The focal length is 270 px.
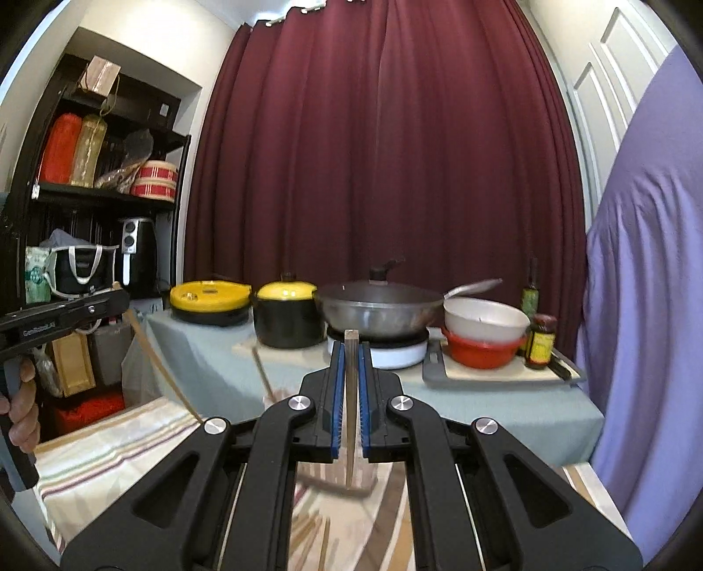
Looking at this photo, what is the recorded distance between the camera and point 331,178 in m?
1.04

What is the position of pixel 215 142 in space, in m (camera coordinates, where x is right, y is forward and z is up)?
(-0.692, 1.120, 0.718)

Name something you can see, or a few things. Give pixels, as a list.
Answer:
- black shelf (106, 198)

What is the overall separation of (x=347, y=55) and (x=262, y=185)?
2.508ft

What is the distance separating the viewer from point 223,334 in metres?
0.76

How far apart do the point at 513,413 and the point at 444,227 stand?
0.70 metres

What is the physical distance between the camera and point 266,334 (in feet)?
2.34

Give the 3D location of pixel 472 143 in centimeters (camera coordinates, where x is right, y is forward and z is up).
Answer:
(45.7, 85.2, 52.9)

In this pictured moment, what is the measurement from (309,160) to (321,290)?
0.68 metres

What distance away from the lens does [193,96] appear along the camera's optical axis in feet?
3.52

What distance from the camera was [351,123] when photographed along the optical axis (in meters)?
1.00

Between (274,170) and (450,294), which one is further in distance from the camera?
(274,170)

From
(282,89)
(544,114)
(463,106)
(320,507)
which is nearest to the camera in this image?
(320,507)

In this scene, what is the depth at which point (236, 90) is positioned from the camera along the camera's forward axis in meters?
1.08

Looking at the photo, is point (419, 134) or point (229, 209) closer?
point (419, 134)

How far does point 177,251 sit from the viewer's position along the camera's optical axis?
108.4 cm

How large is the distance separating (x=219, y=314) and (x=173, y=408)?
0.34 metres

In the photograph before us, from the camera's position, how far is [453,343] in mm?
590
